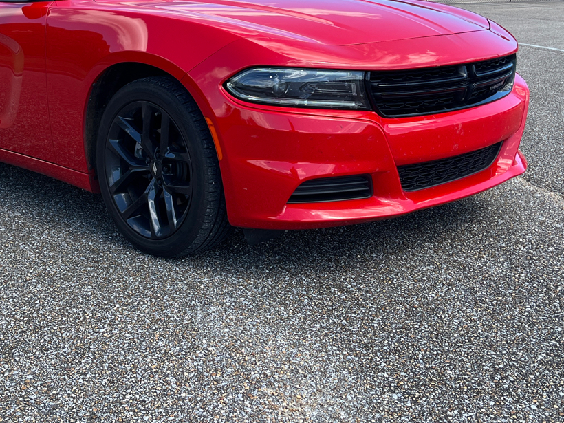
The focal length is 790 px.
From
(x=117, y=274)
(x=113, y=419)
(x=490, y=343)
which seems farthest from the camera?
(x=117, y=274)

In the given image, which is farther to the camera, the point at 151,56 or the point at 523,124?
the point at 523,124

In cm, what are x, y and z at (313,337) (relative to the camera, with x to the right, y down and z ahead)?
(10, 43, 278)

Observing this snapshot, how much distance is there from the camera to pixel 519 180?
470cm

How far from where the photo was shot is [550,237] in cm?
373

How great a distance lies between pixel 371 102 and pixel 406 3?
1.22m

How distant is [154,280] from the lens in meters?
3.20

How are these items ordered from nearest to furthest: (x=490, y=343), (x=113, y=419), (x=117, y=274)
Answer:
(x=113, y=419) → (x=490, y=343) → (x=117, y=274)

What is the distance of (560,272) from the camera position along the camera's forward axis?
333cm

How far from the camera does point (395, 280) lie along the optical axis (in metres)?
3.22

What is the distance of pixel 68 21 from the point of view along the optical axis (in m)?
3.52

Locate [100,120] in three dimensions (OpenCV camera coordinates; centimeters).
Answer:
(-83, -42, 354)

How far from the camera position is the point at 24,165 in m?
3.97

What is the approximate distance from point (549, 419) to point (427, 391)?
0.34 metres

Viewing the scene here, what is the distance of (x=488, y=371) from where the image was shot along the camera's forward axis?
2565mm

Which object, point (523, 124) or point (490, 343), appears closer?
point (490, 343)

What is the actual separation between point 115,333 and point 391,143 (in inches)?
48.8

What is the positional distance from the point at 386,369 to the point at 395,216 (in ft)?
2.34

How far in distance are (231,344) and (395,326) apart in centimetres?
58

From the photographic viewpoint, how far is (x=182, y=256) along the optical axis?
336 cm

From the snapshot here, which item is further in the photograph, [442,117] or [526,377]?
[442,117]

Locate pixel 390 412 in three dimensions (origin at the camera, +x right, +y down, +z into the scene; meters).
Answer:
(0.30, 0.56, 2.34)

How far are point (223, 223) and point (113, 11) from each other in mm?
1072
